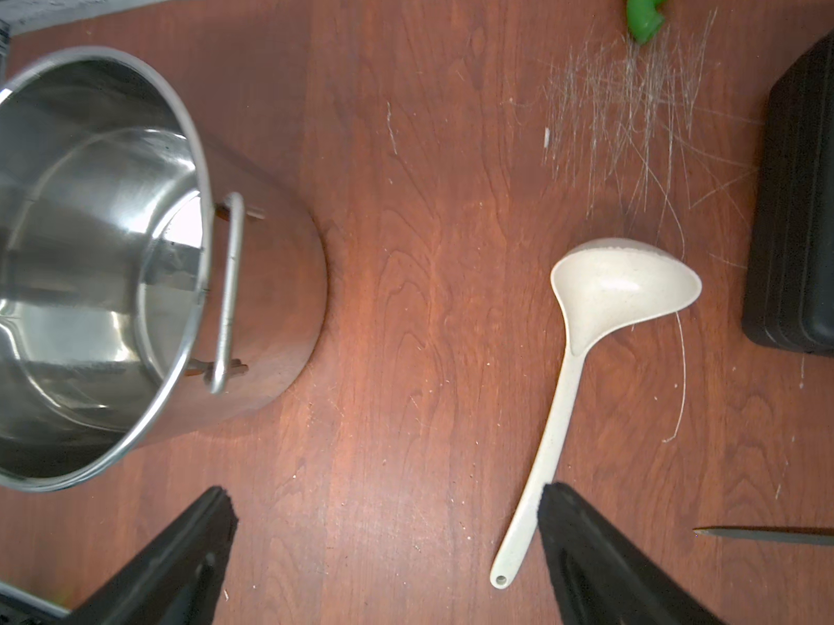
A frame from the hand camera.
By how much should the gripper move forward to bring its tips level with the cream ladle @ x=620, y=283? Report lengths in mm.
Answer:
165 mm
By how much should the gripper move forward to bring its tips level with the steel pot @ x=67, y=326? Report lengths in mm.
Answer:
236 mm
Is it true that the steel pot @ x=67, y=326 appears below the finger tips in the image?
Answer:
No
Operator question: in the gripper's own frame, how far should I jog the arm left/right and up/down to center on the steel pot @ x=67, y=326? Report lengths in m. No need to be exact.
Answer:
Left by 0.32 m, down by 0.08 m
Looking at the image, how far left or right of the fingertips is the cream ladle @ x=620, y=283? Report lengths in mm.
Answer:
Right by 159 mm
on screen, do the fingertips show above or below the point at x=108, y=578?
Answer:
Above
